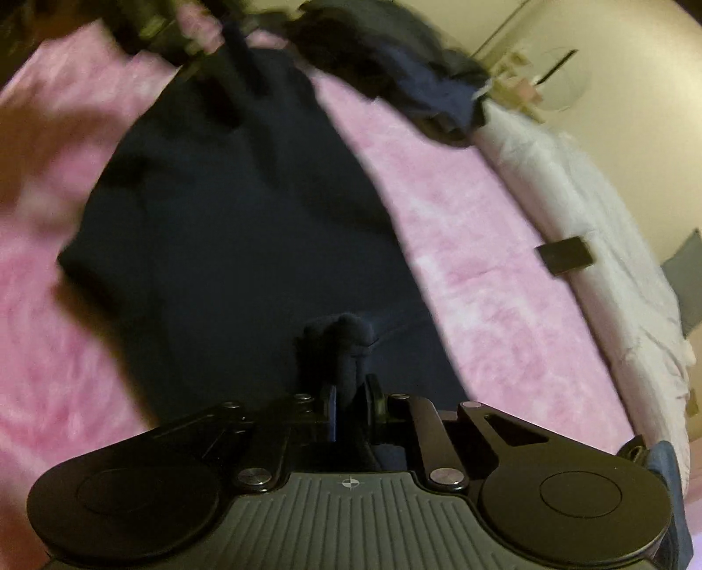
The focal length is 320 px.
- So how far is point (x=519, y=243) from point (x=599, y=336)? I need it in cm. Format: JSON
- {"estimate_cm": 24.4}
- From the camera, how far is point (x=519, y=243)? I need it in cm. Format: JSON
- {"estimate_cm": 39.5}
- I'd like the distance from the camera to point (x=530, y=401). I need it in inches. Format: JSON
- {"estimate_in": 9.7}
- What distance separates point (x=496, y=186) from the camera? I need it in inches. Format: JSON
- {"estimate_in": 17.9}
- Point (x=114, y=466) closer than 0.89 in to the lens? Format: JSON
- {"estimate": false}
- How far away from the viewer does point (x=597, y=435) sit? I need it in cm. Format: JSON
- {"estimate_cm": 30.0}
